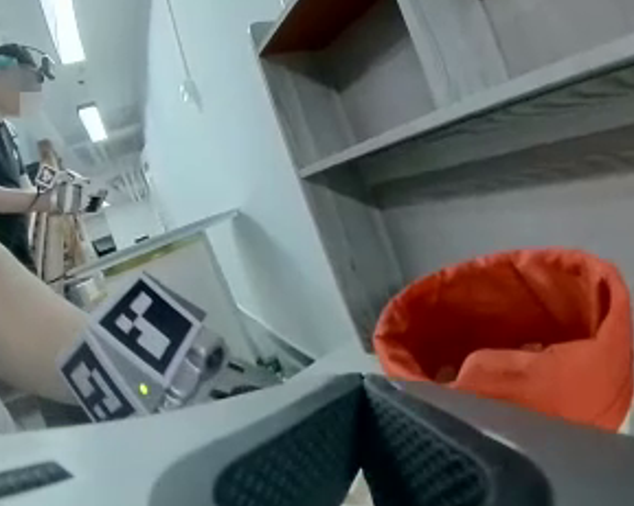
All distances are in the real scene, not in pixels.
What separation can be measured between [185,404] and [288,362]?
1.44 m

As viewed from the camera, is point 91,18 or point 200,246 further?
point 91,18

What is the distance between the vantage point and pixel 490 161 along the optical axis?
0.36 meters

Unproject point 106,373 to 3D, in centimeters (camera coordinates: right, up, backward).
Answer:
(-11.8, -6.9, -17.4)

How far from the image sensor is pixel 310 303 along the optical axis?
1.11m

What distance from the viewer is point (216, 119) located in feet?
4.04

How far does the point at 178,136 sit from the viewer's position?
75.42 inches

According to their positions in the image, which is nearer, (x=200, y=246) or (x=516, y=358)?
(x=516, y=358)

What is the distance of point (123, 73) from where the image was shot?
9.601 ft

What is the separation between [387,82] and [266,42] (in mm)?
194

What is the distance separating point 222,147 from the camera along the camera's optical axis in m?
1.27

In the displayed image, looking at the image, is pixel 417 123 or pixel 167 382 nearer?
pixel 167 382

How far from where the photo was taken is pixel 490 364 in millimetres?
158

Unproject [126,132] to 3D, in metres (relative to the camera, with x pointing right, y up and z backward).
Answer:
(-2.367, 1.386, -3.693)

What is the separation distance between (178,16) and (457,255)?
1.51 metres

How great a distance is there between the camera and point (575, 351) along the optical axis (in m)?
0.13

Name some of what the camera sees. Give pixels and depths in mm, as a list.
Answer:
- container [514,331]: 294 mm

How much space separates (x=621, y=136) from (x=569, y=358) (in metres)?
0.24
